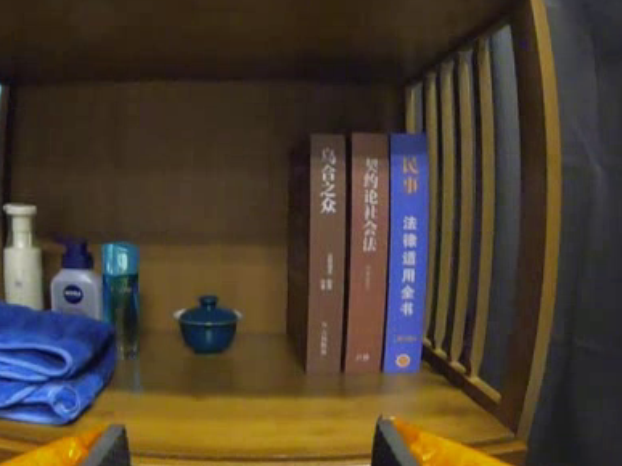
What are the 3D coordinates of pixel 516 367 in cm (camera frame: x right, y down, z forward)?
(15.0, 11.1, 35.1)

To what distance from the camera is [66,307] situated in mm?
531

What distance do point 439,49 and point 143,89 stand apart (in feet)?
1.231

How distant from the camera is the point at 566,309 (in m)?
0.918

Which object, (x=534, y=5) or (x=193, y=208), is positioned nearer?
(x=534, y=5)

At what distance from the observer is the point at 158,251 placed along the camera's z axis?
25.33 inches

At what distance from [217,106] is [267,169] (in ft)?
0.370

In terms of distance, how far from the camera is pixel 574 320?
3.011ft

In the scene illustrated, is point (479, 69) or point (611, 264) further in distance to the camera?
point (611, 264)

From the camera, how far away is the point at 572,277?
2.956 ft

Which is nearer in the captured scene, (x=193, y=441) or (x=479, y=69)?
(x=193, y=441)

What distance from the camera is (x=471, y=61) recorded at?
0.479m

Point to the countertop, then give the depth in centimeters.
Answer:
[259,420], 38.5 centimeters

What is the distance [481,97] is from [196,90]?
1.216 feet

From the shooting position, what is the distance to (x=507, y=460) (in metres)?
0.325

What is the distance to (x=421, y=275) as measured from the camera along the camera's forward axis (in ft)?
1.642

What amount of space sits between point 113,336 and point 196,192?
9.74 inches

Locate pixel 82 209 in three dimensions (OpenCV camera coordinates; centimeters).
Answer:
(-29.2, -3.3, 63.0)
